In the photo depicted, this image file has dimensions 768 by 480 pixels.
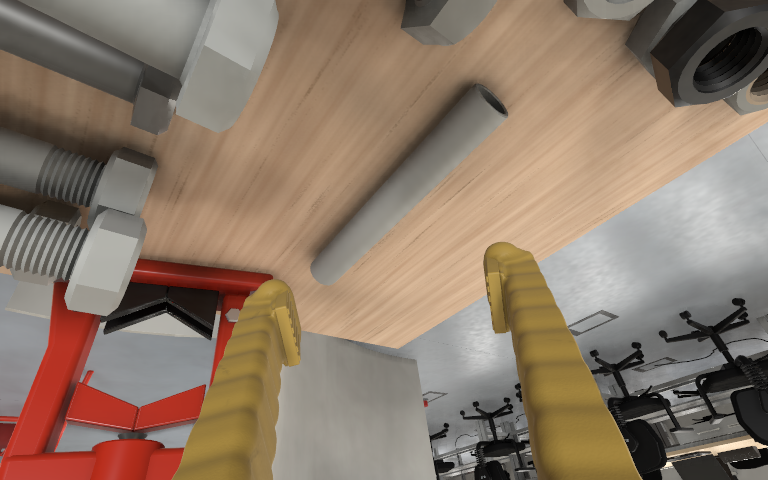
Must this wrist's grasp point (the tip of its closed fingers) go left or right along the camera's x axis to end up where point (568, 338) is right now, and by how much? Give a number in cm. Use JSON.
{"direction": "right", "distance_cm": 5.4}

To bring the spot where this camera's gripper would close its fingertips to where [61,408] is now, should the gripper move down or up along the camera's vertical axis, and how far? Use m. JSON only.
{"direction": "down", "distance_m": 0.107}

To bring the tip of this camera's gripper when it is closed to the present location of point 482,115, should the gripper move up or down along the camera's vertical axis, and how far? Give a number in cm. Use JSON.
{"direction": "up", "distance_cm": 12.0}

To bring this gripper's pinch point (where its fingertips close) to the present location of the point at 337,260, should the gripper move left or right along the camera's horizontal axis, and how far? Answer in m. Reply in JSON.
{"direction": "left", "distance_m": 0.051}

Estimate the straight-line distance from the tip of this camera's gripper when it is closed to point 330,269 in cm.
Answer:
18.2

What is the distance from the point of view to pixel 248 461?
99 millimetres

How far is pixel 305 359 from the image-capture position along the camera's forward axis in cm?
205.5

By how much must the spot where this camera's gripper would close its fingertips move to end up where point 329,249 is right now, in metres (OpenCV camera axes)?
(-0.059, -0.023, 0.166)

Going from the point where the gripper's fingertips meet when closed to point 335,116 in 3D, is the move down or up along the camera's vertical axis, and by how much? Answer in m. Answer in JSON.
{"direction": "up", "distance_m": 0.126}

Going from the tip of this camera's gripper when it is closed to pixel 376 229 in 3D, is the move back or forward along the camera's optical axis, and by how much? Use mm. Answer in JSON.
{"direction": "forward", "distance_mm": 127}

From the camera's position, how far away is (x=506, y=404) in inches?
176.63

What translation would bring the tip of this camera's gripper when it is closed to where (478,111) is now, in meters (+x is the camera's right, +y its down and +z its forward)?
(0.062, -0.122, 0.043)

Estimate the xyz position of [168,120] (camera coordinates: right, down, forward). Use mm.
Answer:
(-127, -71, 231)

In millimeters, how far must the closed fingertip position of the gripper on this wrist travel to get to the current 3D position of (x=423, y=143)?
137

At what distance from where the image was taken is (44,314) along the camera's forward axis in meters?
1.322

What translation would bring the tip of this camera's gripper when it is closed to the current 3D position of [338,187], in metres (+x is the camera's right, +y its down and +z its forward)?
(-0.045, -0.080, 0.125)

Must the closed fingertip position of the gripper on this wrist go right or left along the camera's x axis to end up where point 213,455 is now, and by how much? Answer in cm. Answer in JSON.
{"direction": "left", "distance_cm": 4.7}

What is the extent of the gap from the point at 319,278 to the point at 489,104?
0.243 meters

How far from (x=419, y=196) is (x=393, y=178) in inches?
1.06

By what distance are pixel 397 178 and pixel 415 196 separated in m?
0.021
